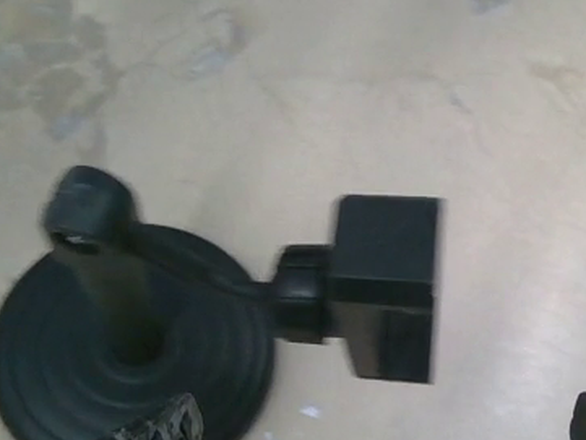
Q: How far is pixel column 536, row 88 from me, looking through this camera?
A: Roughly 0.398 m
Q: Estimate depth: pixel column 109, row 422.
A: Roughly 0.287 m
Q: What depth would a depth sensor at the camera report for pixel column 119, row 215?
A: Roughly 0.178 m
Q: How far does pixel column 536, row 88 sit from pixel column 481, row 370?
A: Roughly 0.175 m
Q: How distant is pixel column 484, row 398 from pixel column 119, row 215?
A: Roughly 0.210 m
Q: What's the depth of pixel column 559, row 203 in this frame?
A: Roughly 0.368 m
